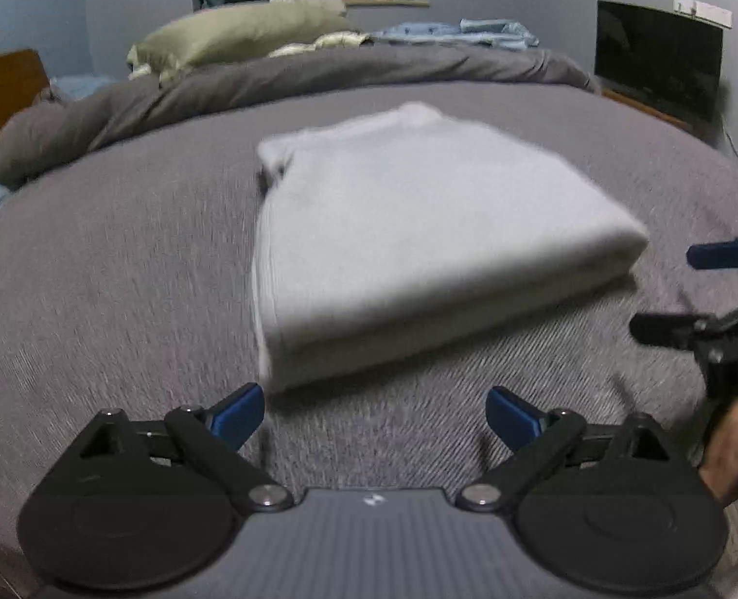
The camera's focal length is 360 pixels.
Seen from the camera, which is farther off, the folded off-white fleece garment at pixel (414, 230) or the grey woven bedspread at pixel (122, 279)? The grey woven bedspread is deeper.
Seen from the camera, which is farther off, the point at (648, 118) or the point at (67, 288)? The point at (648, 118) is deeper.
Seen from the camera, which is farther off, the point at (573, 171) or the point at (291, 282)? The point at (573, 171) is deeper.
